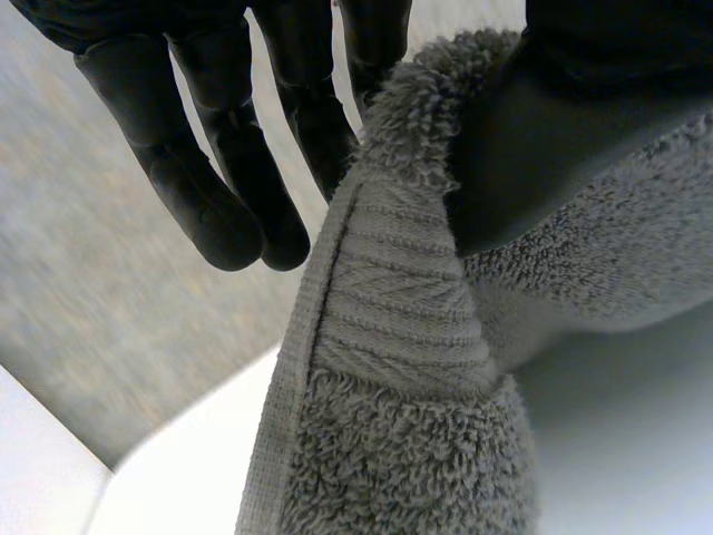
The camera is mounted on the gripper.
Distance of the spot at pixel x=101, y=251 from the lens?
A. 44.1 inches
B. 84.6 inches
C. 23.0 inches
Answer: C
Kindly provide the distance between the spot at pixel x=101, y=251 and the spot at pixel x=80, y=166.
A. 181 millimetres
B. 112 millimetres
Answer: B
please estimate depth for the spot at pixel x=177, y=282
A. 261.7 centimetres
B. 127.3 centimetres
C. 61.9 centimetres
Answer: C
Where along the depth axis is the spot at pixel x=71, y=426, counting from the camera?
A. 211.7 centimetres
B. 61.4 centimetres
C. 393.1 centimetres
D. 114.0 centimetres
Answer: B
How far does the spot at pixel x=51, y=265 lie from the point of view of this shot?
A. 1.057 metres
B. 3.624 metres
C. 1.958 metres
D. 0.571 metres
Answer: D
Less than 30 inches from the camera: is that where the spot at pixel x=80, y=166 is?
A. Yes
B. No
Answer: A
